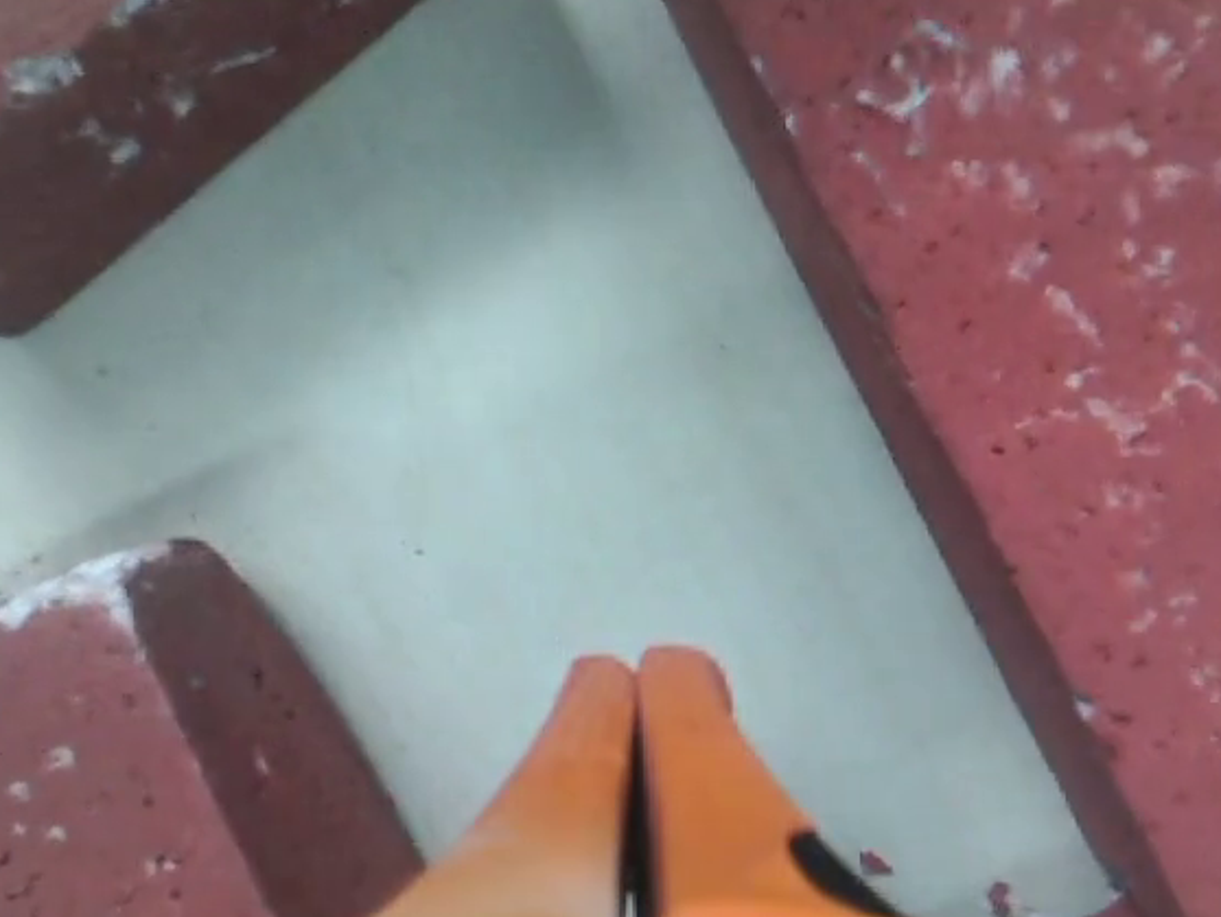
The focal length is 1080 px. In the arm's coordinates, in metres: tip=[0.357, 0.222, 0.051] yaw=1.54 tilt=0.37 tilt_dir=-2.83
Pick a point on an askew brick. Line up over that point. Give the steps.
Askew brick: at (1055, 191)
Going straight down, the gripper lands at: (688, 627)
Error right in the picture ≈ 0.050 m
Error up in the picture ≈ 0.066 m
Picture right, in the arm's axes = (cos(yaw), sin(yaw)) = (cos(1.54), sin(1.54)) = (0.031, 1.000)
Picture up, in the arm's axes = (-sin(yaw), cos(yaw)) = (-1.000, 0.031)
Move = error right × picture right + error up × picture up = 0.050 × (0.031, 1.000) + 0.066 × (-1.000, 0.031) = (-0.064, 0.052) m
New position = tip + move = (0.357, 0.222) + (-0.064, 0.052) = (0.293, 0.274) m
Distance to move = √((-0.064)² + 0.052²) = 0.082 m
Lined up before the move (within 0.02 m)? 0.082 ≥ 0.02, so no
